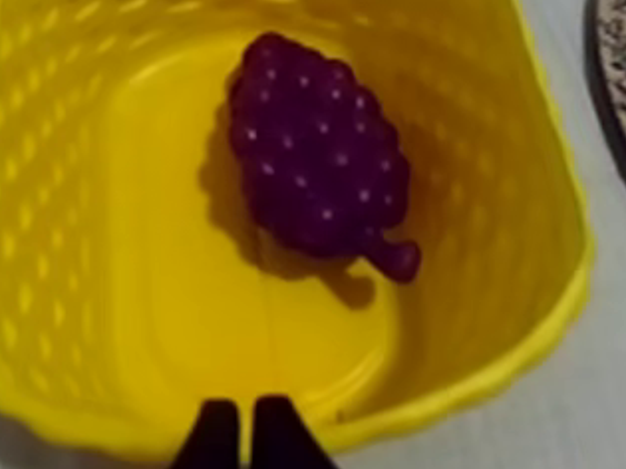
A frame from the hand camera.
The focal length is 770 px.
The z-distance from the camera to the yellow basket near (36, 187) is 28.6 cm.
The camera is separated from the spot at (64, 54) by 32.3 cm.
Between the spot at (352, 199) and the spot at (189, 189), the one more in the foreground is the spot at (352, 199).
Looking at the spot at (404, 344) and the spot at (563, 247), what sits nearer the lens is the spot at (563, 247).
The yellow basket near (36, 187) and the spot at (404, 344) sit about 16.2 cm from each other.
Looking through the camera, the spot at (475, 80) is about 29.1 cm away.
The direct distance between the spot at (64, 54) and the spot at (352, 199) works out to 14.4 cm.
